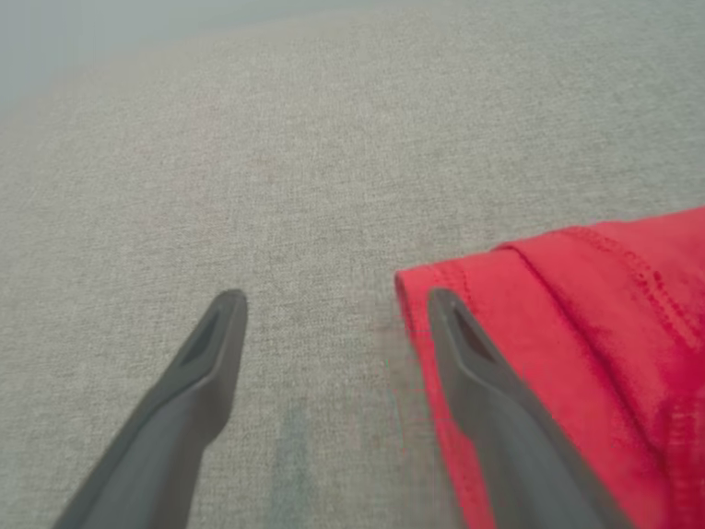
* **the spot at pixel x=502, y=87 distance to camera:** 21.9 cm
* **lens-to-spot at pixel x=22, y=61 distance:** 63.8 cm
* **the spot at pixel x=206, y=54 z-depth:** 31.4 cm
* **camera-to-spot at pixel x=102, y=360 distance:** 15.3 cm
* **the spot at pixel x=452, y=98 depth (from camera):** 21.9 cm
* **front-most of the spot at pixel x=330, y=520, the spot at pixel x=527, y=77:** The spot at pixel x=330, y=520
